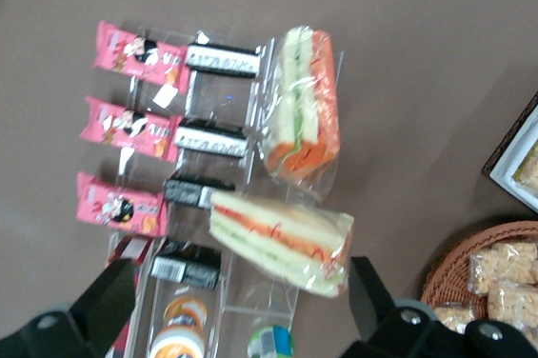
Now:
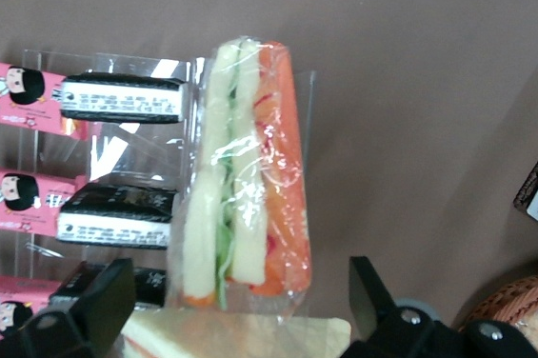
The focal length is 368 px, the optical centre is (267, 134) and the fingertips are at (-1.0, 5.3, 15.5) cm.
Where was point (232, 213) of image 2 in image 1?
[301, 113]
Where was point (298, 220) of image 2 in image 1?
[335, 124]
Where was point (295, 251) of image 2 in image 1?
[332, 133]
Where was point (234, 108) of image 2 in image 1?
[299, 64]
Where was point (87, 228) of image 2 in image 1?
[192, 139]
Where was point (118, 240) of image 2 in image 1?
[211, 149]
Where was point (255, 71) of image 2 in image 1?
[311, 46]
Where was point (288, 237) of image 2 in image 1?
[329, 128]
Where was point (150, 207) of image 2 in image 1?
[231, 130]
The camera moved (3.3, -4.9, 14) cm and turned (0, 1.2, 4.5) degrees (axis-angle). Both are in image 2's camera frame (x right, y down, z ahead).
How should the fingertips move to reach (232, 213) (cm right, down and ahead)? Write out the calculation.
Same point in image 1: (301, 113)
Lens distortion: small
Without the rotation = (301, 113) rotated by (0, -1.2, -4.5) degrees = (292, 111)
Shift in y = 111 - 213 = -102 px
Pixels from centre = 111 - 134 = -23 px
Depth = (focal length × move down - pixels from centre × move ahead) / shift = (368 × (-4.9) - (-23) × 14) / (-102) = (-1803.2 - (-322)) / (-102) = -1481.2 / (-102) = 14.5 cm
Right of the camera = (x - centre x) × depth / focal length = (232 - 267) × 14.5 / 368 = -1.4 cm
Down from the camera = (y - centre y) × depth / focal length = (213 - 134) × 14.5 / 368 = 3.1 cm
Offset = (right, down, depth) - fingertips = (-1.4, 3.1, 14.5) - (-1.0, 5.3, 15.5) = (-0.4, -2.2, -1.0) cm
Between the fingers? no
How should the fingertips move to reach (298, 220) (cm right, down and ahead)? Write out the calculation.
Same point in image 1: (335, 124)
Lens distortion: small
Without the rotation = (335, 124) rotated by (0, -1.2, -4.5) degrees = (326, 119)
Shift in y = 119 - 220 = -101 px
Pixels from centre = 119 - 134 = -15 px
Depth = (focal length × move down - pixels from centre × move ahead) / shift = (368 × (-4.9) - (-15) × 14) / (-101) = (-1803.2 - (-210)) / (-101) = -1593.2 / (-101) = 15.8 cm
Right of the camera = (x - centre x) × depth / focal length = (298 - 267) × 15.8 / 368 = 1.3 cm
Down from the camera = (y - centre y) × depth / focal length = (220 - 134) × 15.8 / 368 = 3.7 cm
Offset = (right, down, depth) - fingertips = (1.3, 3.7, 15.8) - (-1.0, 5.3, 15.5) = (2.3, -1.6, 0.3) cm
Between the fingers? maybe
